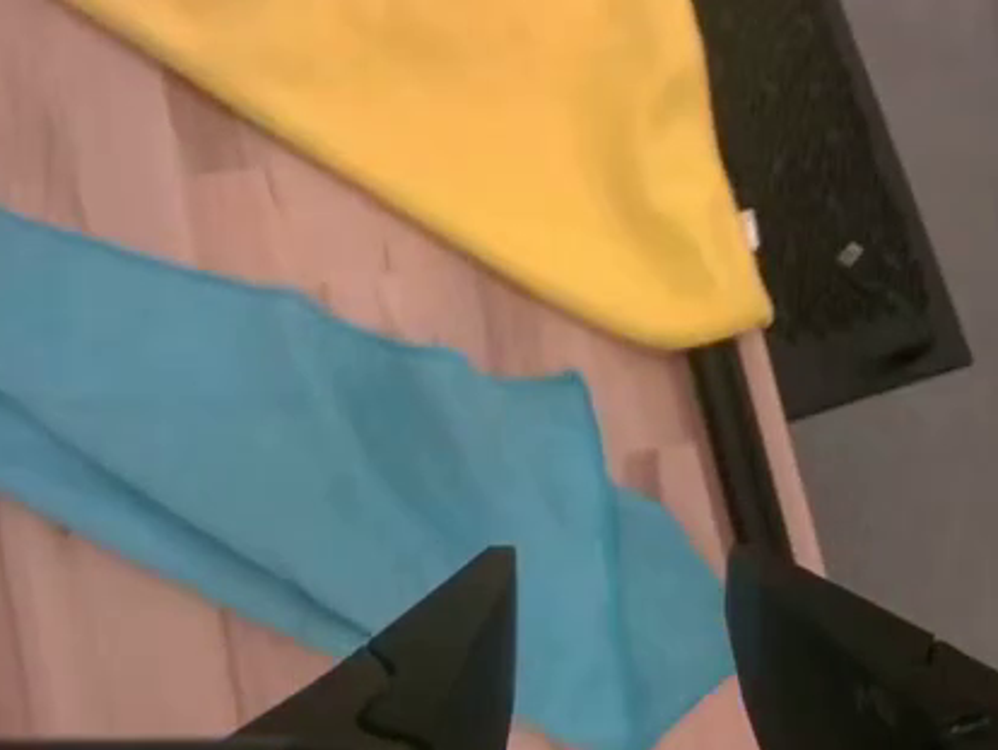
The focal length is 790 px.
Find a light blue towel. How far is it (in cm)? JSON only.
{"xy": [285, 454], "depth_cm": 35.1}
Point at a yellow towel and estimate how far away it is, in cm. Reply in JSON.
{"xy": [509, 112], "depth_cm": 39.5}
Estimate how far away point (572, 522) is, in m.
0.37
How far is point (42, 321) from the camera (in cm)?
33.6
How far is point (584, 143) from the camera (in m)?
0.40
